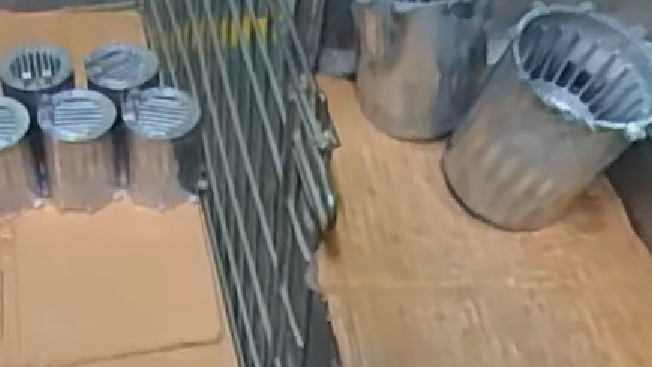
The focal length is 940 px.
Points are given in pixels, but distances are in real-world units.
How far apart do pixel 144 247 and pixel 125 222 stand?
4.4 centimetres

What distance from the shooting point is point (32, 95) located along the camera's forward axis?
1.055 meters

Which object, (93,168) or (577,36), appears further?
(93,168)

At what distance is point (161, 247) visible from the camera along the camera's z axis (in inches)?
46.17

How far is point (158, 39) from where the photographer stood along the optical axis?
1388 millimetres

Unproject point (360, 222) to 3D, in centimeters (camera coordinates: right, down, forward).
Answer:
(2.1, 2.5, 60.0)

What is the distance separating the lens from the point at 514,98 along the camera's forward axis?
57.2 cm

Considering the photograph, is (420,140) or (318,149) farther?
(420,140)

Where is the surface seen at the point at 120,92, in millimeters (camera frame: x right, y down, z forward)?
(-237, -106, 1076)

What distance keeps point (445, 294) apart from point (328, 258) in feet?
0.238

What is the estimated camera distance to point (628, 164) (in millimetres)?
612

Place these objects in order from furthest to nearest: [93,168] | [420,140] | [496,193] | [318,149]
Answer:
[93,168] > [420,140] > [496,193] > [318,149]

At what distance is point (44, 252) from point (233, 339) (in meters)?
0.395

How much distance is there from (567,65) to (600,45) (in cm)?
2.3

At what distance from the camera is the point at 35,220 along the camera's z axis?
119.5 cm

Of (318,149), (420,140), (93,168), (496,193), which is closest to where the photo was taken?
(318,149)

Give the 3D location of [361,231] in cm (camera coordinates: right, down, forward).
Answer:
(2.2, 3.0, 59.4)

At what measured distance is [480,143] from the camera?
1.952ft

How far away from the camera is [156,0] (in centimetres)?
134.7

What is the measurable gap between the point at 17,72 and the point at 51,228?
0.224 metres

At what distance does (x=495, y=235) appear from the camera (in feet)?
2.032

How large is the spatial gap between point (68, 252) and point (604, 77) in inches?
32.16
